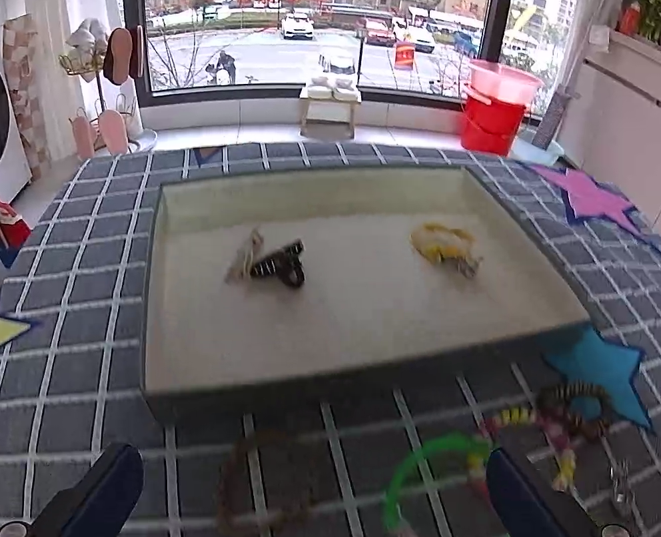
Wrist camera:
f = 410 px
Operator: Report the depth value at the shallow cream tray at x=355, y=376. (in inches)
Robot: 7.9 inches
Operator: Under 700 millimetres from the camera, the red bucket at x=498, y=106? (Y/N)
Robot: N
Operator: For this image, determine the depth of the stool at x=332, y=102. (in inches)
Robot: 71.4 inches
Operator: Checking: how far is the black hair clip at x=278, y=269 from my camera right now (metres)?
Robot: 0.276 metres
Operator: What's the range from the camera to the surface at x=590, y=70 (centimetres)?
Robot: 163.9 centimetres
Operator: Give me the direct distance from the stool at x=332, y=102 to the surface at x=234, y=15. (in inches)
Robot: 25.8 inches
